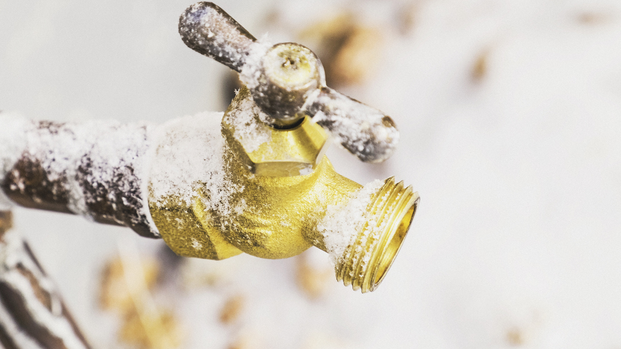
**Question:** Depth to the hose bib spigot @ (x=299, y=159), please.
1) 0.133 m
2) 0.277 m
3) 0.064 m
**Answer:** 1

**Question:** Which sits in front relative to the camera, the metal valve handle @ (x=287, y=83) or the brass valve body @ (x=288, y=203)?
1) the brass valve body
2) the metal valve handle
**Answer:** 2

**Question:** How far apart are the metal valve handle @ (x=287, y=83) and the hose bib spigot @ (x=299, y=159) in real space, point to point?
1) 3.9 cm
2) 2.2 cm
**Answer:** 2

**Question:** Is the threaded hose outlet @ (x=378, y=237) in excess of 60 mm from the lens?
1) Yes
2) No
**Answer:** 1

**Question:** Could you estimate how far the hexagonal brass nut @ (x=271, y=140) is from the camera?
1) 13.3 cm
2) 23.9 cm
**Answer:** 1

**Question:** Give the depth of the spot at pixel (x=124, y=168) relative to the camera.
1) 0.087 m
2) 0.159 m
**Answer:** 2

